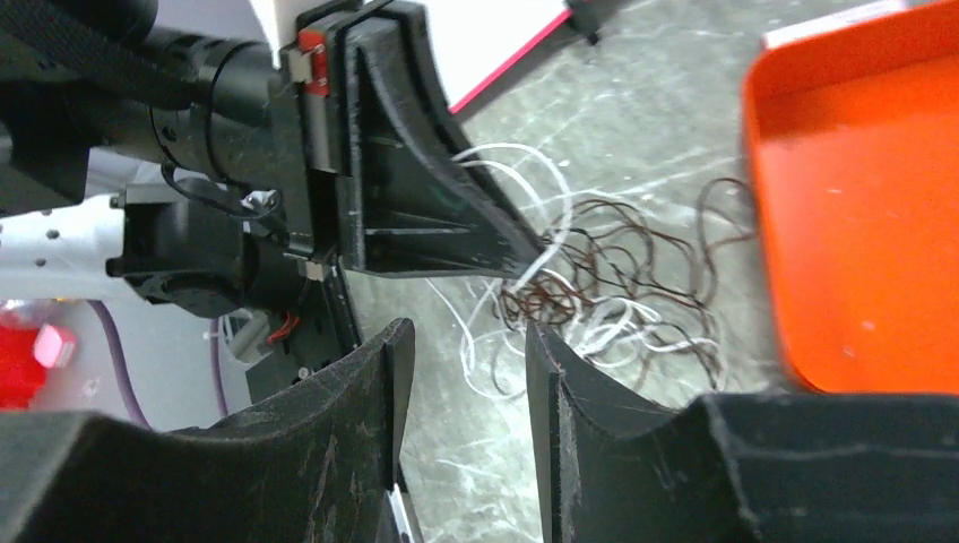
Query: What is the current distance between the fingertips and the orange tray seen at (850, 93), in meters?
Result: 0.287
